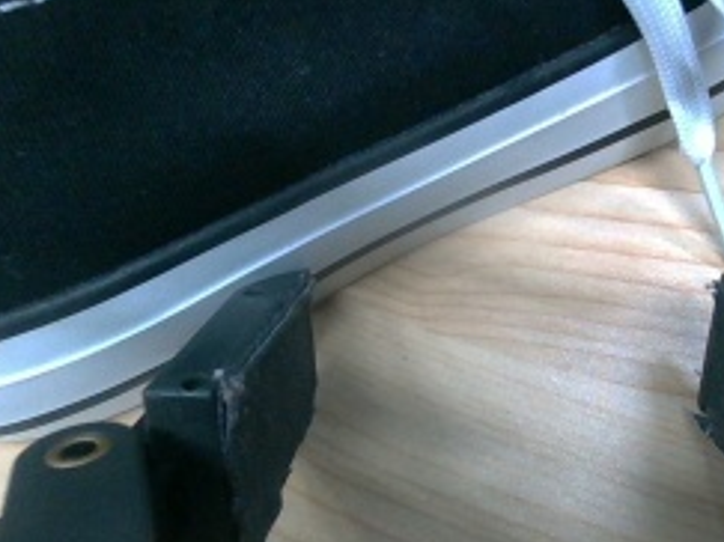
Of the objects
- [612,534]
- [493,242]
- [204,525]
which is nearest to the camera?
[204,525]

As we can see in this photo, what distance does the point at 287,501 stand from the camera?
100 millimetres

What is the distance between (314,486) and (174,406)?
44mm

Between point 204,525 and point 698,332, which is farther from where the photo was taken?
point 698,332

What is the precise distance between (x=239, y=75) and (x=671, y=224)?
0.083 metres

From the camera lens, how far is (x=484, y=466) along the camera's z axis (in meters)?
0.099

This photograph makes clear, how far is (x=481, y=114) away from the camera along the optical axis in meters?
0.098

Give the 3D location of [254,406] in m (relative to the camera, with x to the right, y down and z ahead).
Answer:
(-0.011, 0.014, 0.070)

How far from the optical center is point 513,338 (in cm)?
11.0

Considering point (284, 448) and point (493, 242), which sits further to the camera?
point (493, 242)

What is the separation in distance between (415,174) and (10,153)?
5.2 cm

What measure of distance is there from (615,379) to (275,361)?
60 mm

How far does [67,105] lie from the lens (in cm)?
7.7

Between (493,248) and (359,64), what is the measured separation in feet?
0.152

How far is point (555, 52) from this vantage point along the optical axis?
99mm

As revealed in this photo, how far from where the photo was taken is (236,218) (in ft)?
0.300

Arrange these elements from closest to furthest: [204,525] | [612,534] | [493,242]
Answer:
[204,525]
[612,534]
[493,242]

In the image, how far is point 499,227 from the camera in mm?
122

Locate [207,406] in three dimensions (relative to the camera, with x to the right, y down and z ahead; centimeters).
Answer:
(-1.5, 1.3, 6.4)

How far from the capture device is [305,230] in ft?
0.321

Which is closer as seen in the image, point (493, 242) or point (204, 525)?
point (204, 525)

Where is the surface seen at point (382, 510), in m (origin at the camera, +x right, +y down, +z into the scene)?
(0.003, 0.037, 0.098)

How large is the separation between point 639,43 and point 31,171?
8.9cm
